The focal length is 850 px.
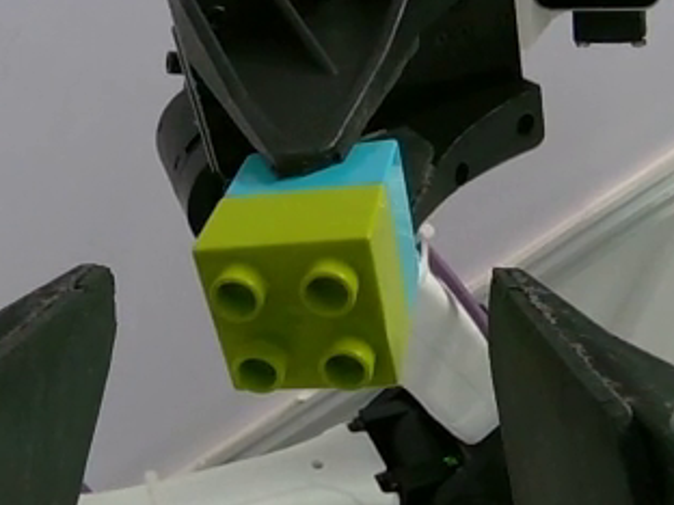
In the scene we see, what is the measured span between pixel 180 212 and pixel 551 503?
61.9 centimetres

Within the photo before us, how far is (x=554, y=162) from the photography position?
2.653 ft

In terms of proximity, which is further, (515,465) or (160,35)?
(160,35)

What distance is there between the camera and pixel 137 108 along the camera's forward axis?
647 mm

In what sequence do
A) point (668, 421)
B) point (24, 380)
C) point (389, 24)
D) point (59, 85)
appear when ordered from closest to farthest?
1. point (668, 421)
2. point (24, 380)
3. point (389, 24)
4. point (59, 85)

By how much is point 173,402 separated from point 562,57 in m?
0.47

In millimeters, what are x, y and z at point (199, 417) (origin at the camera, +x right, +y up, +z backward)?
(-130, -155, -813)

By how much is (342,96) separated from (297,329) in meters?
0.06

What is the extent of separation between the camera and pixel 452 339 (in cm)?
44.0

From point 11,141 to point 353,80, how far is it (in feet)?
1.67

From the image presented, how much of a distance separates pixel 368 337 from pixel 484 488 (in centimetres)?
35.9

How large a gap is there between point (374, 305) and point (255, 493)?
0.35 m

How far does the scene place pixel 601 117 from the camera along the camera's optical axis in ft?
2.63

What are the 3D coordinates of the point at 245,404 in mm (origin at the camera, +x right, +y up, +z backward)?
(-88, -145, -824)

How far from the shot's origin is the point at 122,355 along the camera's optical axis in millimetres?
748

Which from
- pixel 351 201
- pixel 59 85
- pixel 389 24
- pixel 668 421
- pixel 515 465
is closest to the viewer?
pixel 668 421

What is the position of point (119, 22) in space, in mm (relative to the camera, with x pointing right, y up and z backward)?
(-160, 169, -611)

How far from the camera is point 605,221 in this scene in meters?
0.83

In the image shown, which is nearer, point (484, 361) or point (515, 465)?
point (515, 465)

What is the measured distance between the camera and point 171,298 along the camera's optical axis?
2.425 feet

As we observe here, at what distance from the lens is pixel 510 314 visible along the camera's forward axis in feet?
0.43

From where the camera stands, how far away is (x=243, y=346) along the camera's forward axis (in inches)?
5.96

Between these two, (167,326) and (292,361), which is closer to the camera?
(292,361)
